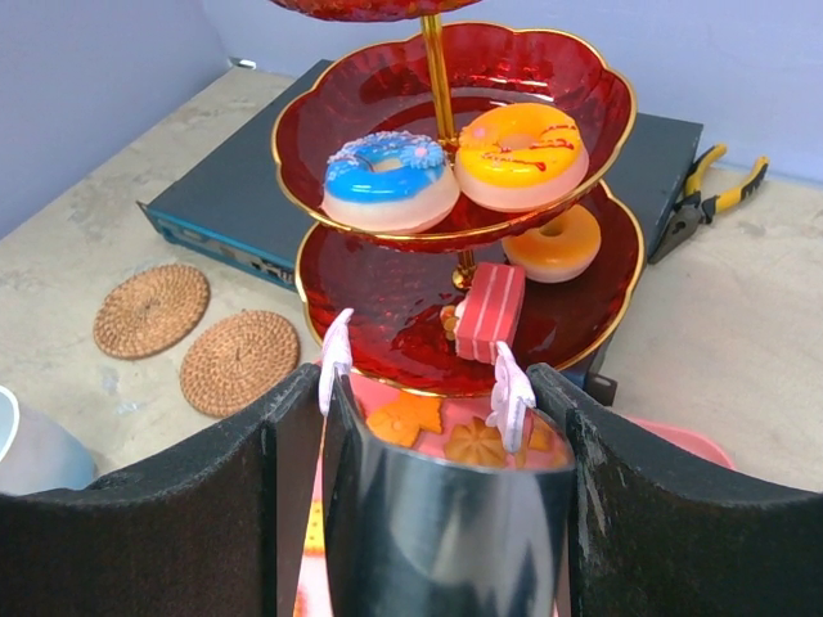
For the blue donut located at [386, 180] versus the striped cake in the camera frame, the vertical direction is up.
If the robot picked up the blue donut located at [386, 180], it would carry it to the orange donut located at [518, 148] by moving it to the right in the frame.
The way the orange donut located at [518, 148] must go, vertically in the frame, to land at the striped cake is down.
